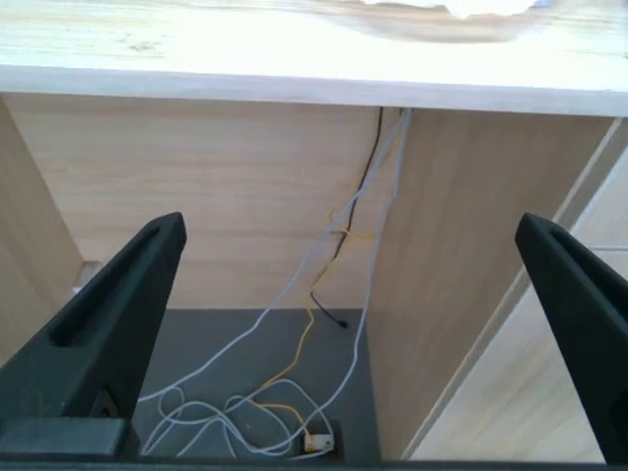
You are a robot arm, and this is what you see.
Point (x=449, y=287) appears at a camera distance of 63.2 cm.
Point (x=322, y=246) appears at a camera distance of 107.3 cm.
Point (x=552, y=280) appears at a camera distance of 11.3 cm.
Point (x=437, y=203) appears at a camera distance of 68.1 cm.
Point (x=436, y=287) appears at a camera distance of 68.6 cm.
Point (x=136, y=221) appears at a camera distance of 101.6 cm.
